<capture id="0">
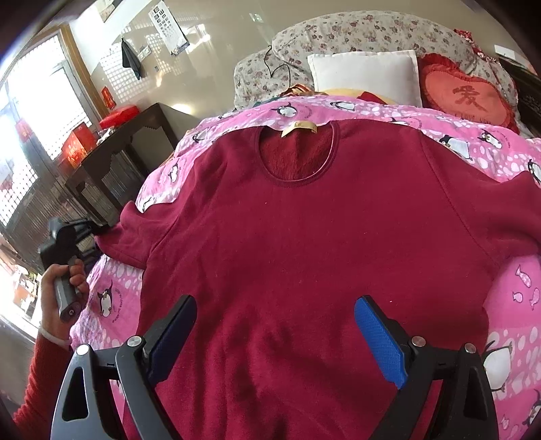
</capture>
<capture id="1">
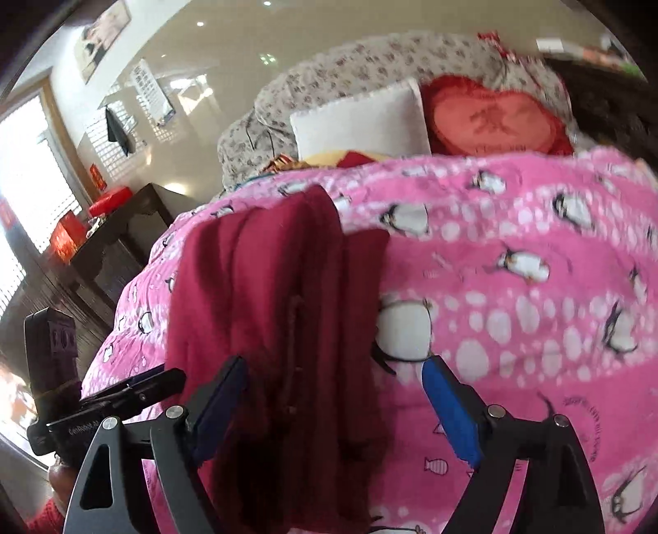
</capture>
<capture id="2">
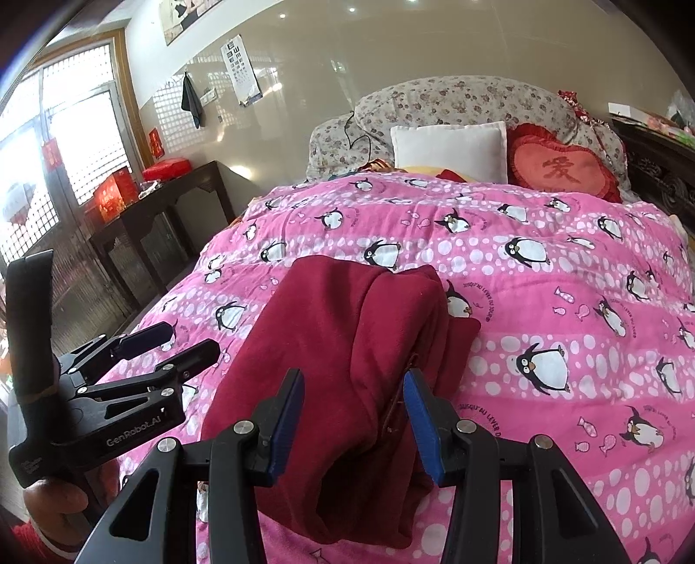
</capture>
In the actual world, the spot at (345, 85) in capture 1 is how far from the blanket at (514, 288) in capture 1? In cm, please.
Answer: 79.2 cm.
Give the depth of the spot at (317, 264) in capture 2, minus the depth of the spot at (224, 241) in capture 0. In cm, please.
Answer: 7.3 cm.
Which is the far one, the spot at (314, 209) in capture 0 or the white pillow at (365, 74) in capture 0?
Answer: The white pillow at (365, 74) in capture 0.
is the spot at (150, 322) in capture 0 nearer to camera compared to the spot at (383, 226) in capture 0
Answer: No.
